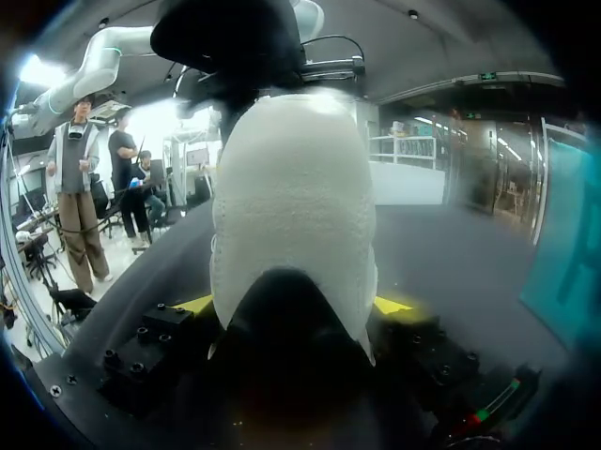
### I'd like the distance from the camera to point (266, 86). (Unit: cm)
10.6 cm

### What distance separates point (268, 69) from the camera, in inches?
3.8 in

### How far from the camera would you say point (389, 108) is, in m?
4.038 m

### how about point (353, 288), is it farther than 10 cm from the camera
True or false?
false

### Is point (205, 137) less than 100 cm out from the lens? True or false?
false

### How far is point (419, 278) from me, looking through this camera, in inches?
6.1 in

